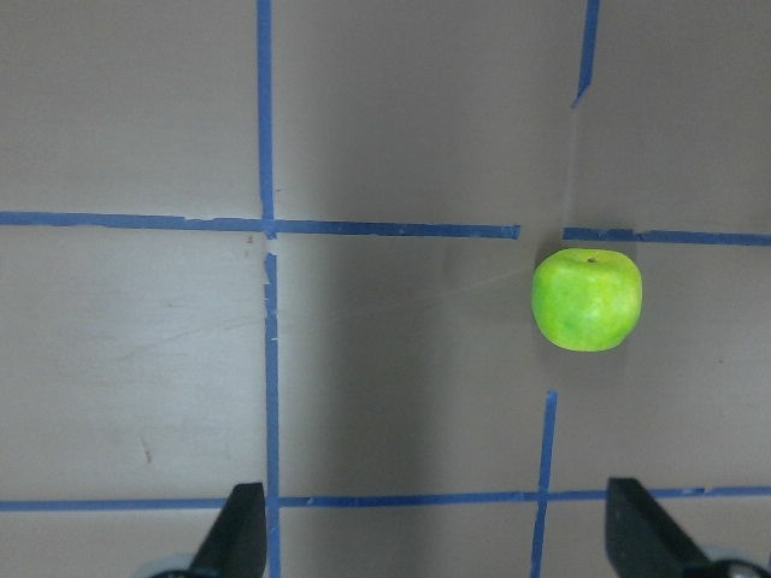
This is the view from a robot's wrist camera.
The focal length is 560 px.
Input: what depth is the green apple at x=587, y=289 at
In cm, please. Roughly is fine.
Output: Roughly 39 centimetres.
Input: How wide do my fingers need to spread to hold the green apple at x=587, y=289? In cm, please. Roughly is fine.
Output: About 7 centimetres across.
